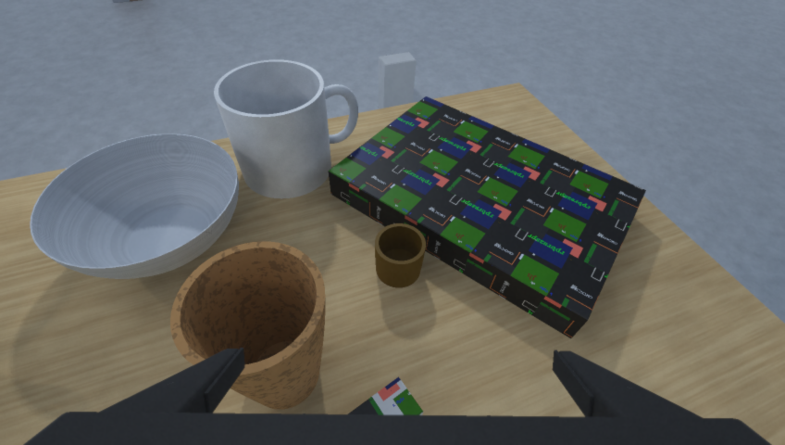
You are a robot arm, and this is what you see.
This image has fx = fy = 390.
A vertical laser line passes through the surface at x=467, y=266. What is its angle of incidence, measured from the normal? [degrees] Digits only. 90
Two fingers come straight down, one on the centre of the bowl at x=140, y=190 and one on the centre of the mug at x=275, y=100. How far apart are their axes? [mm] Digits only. 137
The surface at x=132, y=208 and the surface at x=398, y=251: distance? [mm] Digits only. 253
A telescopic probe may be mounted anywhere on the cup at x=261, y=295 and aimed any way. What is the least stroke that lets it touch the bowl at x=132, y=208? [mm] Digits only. 67
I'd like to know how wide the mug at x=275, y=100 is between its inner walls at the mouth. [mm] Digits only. 90
